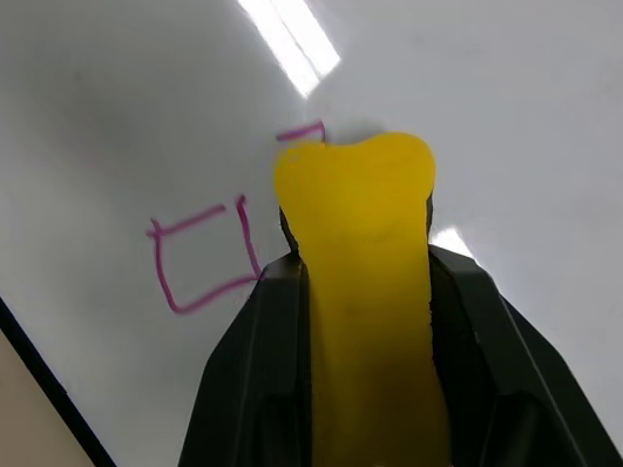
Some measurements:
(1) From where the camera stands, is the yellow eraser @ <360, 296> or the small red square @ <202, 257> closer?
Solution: the yellow eraser
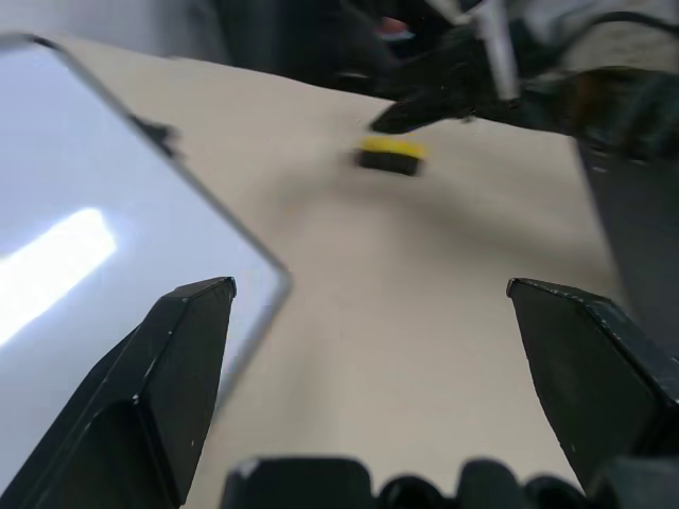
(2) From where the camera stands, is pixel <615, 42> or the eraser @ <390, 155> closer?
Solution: pixel <615, 42>
